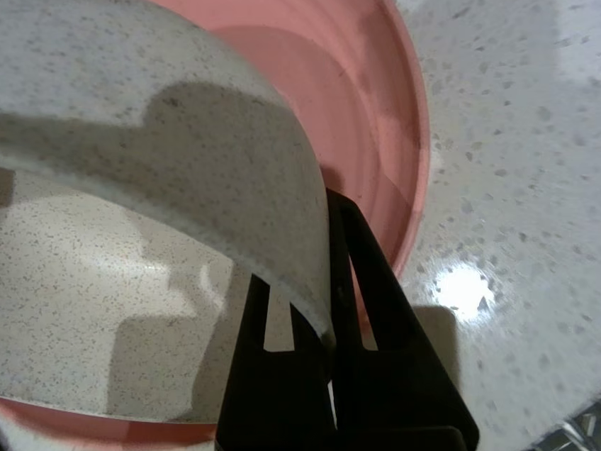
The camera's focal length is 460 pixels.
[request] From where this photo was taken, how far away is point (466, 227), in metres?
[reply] 0.189 m.
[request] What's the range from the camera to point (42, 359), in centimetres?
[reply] 16.6 cm.
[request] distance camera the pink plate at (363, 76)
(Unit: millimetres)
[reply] 182 mm.
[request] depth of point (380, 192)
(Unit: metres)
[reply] 0.179 m.
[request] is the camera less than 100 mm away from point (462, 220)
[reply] No.
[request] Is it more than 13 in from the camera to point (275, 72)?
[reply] No.
